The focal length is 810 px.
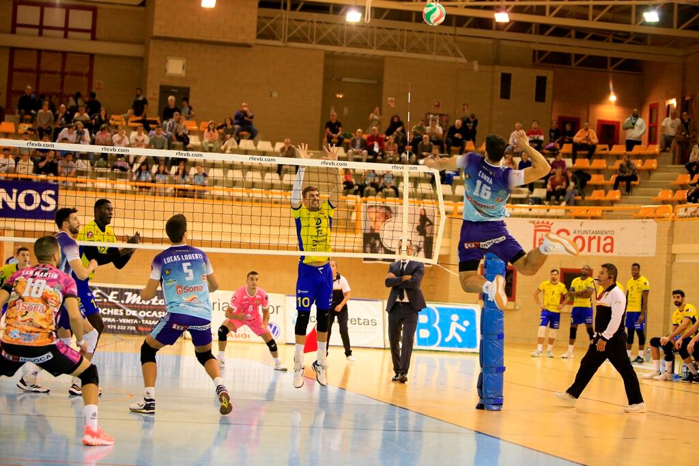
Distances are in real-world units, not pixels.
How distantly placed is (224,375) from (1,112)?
18.3 metres

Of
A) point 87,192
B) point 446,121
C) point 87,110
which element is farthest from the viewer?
point 446,121

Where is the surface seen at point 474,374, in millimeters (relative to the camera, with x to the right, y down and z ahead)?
(2345, 2660, 15156)

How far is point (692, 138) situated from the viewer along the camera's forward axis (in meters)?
28.3

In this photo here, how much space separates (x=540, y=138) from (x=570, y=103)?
355 inches

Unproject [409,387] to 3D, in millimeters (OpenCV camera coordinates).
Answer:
(891, 2312, 12016)

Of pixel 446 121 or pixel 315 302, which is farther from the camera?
pixel 446 121

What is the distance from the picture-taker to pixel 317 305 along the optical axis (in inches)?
415

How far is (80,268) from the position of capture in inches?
327

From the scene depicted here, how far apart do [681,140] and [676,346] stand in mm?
15027

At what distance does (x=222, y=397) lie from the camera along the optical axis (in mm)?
8031

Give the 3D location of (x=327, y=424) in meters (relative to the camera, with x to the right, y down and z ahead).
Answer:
(-0.23, 1.95, 8.23)

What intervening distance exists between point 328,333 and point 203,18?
19.6 meters

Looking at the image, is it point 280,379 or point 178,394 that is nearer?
point 178,394

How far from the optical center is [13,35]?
31.4 metres

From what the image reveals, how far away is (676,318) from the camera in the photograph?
1642 centimetres

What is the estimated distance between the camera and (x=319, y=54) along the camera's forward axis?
104ft

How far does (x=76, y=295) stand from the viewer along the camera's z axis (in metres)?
6.89

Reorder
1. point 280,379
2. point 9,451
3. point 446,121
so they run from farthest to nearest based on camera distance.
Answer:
point 446,121, point 280,379, point 9,451

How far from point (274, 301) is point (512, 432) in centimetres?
1254

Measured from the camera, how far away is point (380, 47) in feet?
108

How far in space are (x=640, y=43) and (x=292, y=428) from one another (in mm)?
30972

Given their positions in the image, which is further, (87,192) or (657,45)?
(657,45)
